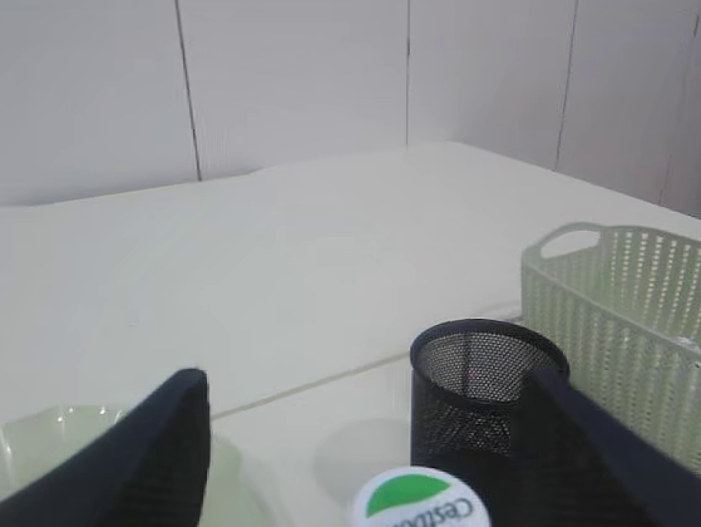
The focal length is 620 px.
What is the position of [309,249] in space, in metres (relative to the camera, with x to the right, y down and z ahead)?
(-0.048, -0.017, 0.719)

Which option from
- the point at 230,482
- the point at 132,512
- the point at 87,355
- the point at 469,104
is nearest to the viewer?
the point at 132,512

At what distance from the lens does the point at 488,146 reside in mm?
1166

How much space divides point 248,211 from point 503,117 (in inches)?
22.58

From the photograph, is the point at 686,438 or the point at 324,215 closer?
the point at 686,438

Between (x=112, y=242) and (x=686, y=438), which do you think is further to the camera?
(x=112, y=242)

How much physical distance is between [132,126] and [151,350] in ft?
1.39

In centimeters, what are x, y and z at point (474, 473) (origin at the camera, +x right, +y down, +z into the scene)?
(6.4, 10.8, 32.3)

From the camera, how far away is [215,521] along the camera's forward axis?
338 millimetres

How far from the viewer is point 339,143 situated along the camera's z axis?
1.01 metres

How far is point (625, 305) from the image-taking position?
1.953 feet

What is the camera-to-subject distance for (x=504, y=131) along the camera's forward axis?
117.1cm

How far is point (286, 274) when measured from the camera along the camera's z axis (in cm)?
66.0

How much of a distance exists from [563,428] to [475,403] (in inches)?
8.95

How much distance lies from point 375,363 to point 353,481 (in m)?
0.14

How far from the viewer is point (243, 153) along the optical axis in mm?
937

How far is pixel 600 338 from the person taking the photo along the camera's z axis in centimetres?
45.4

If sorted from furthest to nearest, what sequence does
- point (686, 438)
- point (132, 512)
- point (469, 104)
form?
point (469, 104) → point (686, 438) → point (132, 512)

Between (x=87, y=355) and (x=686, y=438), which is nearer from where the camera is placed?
(x=686, y=438)

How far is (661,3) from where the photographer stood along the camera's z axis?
124.0cm

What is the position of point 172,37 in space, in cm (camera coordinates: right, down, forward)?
(-23.7, -30.2, 82.0)

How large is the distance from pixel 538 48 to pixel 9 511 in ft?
3.94

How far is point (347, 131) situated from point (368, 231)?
0.30 meters
